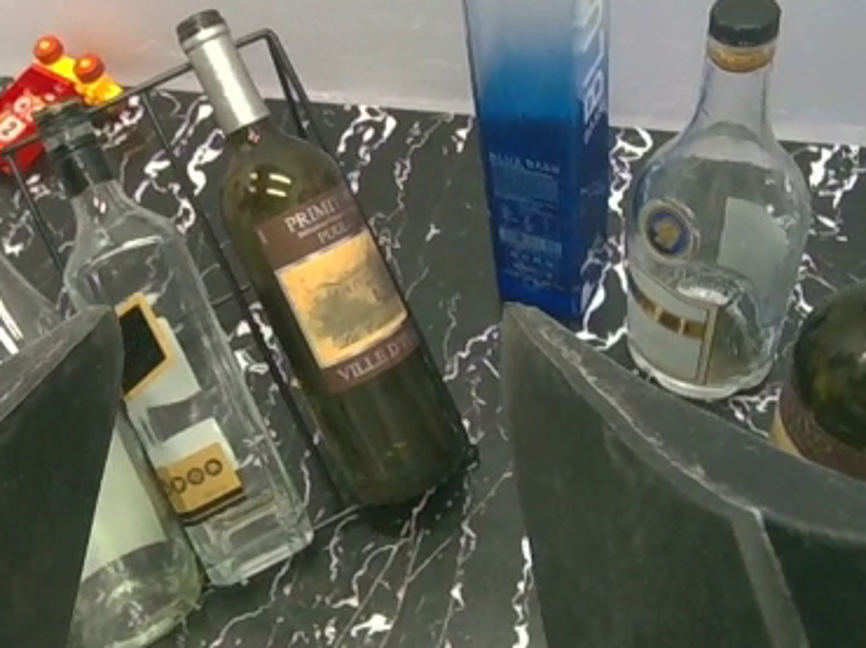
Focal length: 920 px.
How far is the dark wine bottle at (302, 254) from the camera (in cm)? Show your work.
Actual span ≈ 29.1 cm
Opposite edges: (189, 20), (419, 494)
Span in pixels = √((419 - 189)² + (494 - 20)²) = 527 px
Depth = focal length · actual span / span in pixels = 920 · 29.1 / 527 = 50.8 cm
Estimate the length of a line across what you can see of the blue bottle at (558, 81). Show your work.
Actual span ≈ 7.3 cm
Opposite edges: (473, 83), (606, 80)
Span in pixels = √((606 - 473)² + (83 - 80)²) = 133 px
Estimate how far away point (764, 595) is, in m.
0.063
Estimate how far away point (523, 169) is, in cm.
52.8
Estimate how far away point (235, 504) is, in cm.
49.2
